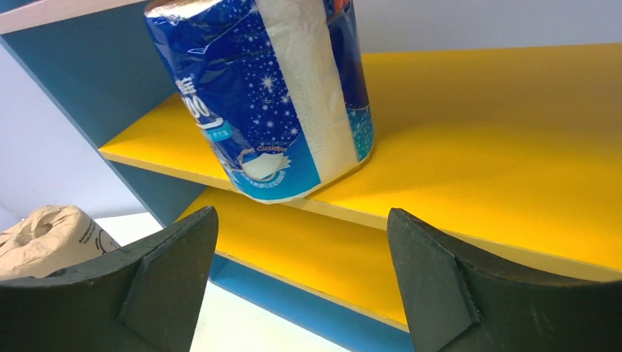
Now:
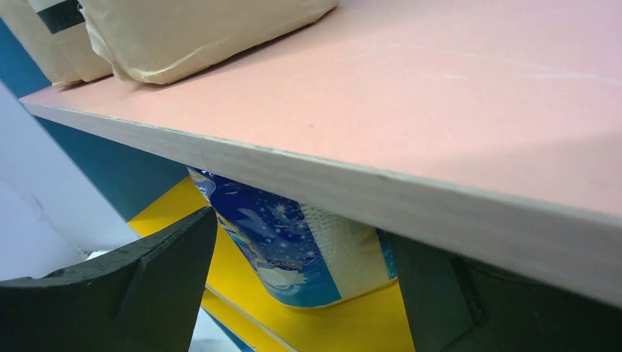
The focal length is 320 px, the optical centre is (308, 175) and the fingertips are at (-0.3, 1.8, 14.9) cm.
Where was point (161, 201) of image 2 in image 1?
[141, 122]
